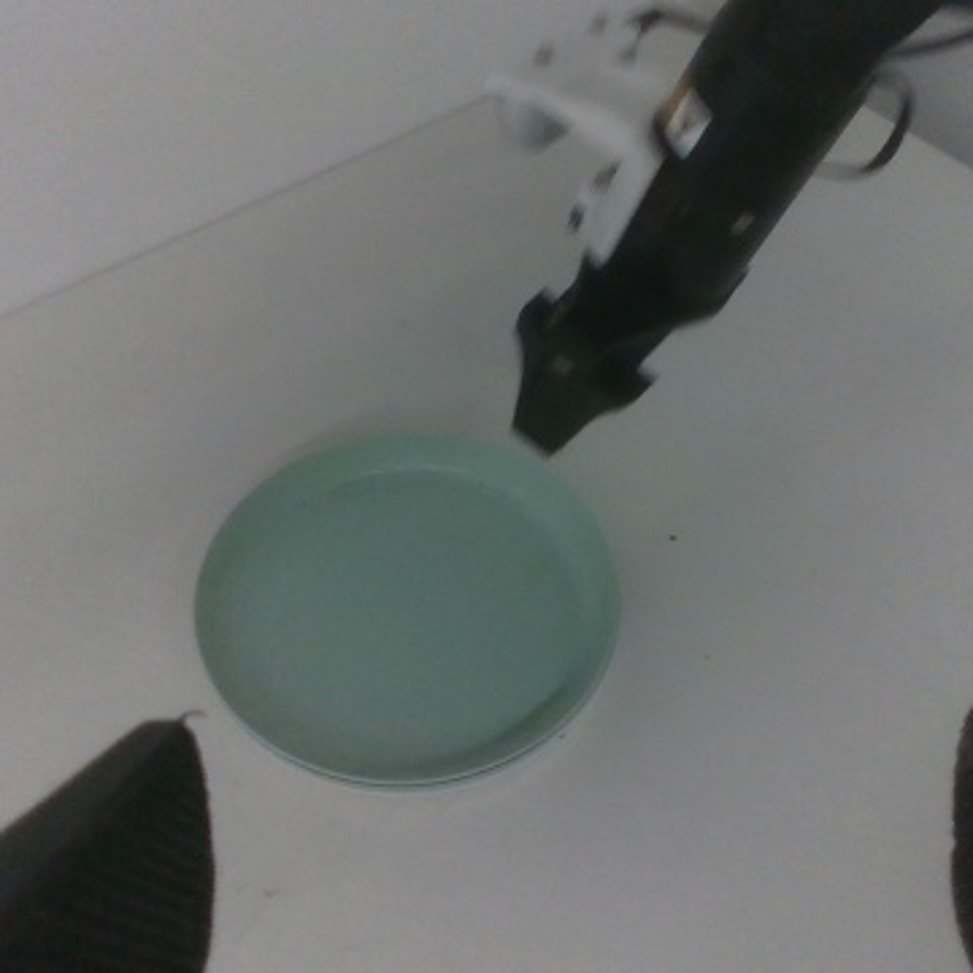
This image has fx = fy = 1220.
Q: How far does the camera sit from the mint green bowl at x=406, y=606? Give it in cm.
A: About 55.6 centimetres.
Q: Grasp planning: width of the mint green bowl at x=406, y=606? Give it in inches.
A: About 7.4 inches.
